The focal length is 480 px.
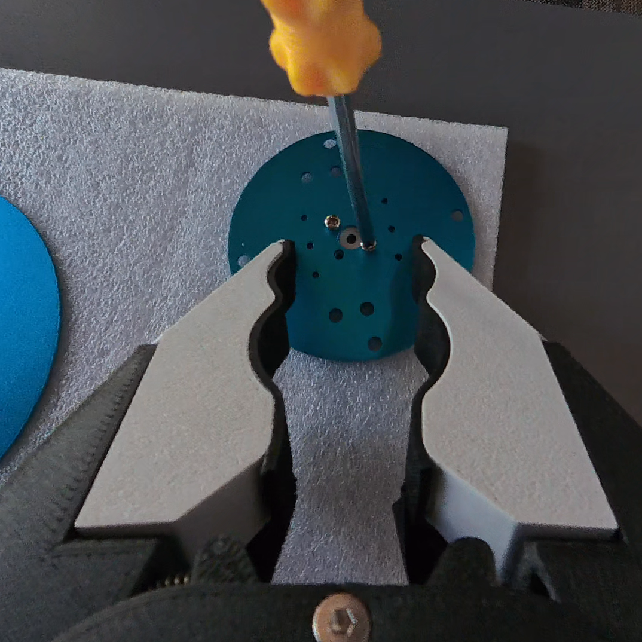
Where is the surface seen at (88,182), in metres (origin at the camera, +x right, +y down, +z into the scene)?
(-0.080, -0.050, 0.173)

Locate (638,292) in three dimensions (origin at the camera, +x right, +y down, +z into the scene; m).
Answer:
(0.103, -0.010, 0.147)

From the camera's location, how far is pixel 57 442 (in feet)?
0.261

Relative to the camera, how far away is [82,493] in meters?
0.072

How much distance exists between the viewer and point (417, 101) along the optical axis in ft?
0.560

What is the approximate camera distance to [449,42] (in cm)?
17.6

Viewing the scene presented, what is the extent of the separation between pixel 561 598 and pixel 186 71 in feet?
0.649

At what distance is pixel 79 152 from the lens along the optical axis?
0.176 m

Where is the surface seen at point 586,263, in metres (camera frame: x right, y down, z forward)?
(0.088, -0.020, 0.151)

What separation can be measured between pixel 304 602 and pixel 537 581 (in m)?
0.029

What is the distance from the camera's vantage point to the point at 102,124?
0.178 meters

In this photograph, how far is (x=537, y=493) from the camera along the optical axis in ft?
0.218

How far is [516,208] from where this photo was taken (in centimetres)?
15.8

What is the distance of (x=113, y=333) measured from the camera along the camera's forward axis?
0.159 meters
